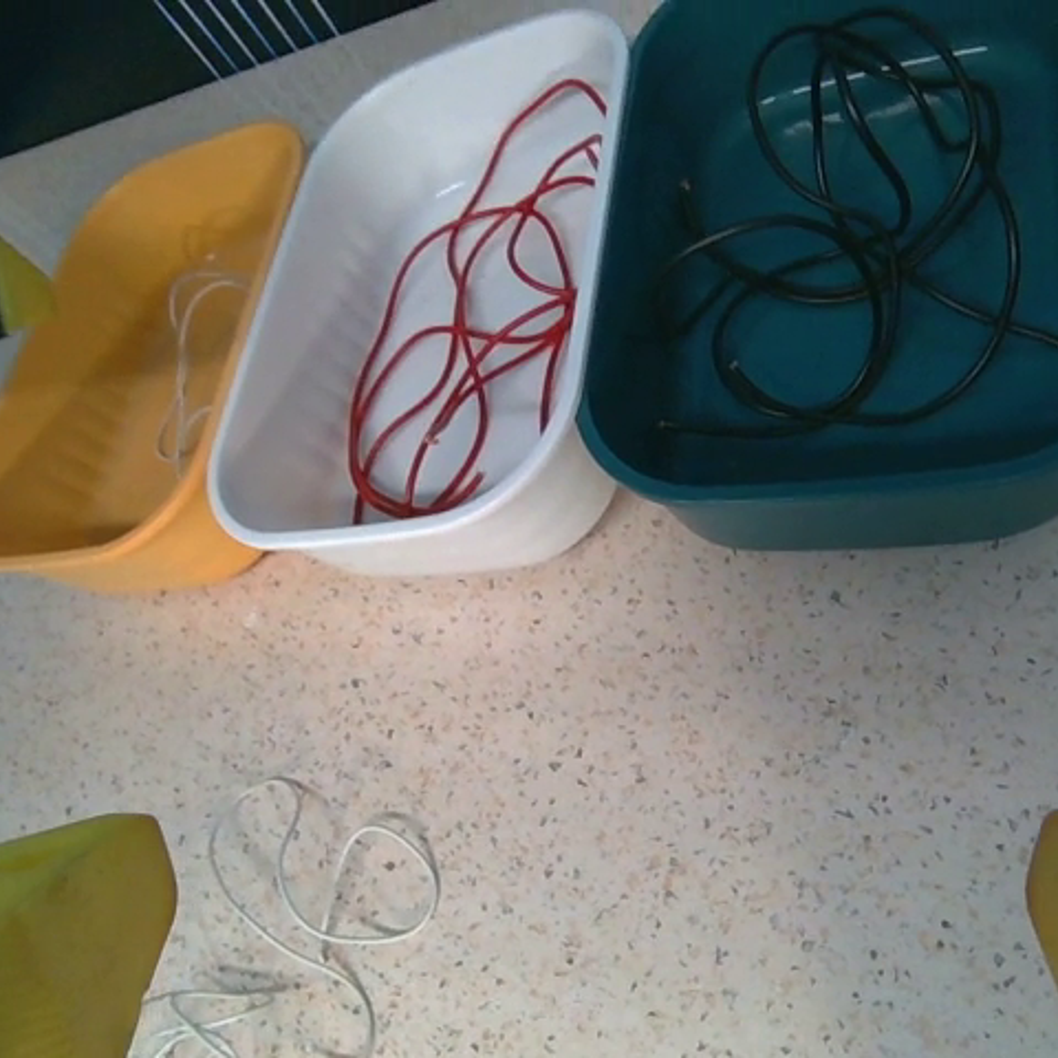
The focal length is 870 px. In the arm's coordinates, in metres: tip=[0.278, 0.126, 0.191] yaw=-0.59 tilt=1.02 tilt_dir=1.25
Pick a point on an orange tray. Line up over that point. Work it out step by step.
Orange tray: at (69, 497)
Where the gripper would land: (850, 949)
Error right in the picture ≈ -0.359 m
Error up in the picture ≈ 0.220 m
Picture right, in the arm's axes = (cos(yaw), sin(yaw)) = (cos(-0.59), sin(-0.59)) = (0.831, -0.556)
Picture up, in the arm's axes = (-sin(yaw), cos(yaw)) = (0.556, 0.831)
Move = error right · picture right + error up · picture up = -0.359 · (0.831, -0.556) + 0.220 · (0.556, 0.831) = (-0.176, 0.382) m
Target = tip + move = (0.278, 0.126) + (-0.176, 0.382) = (0.102, 0.508) m
Distance to move = √((-0.176)² + 0.382²) = 0.421 m
Lined up before moving (within 0.02 m)? 0.421 ≥ 0.02, so no
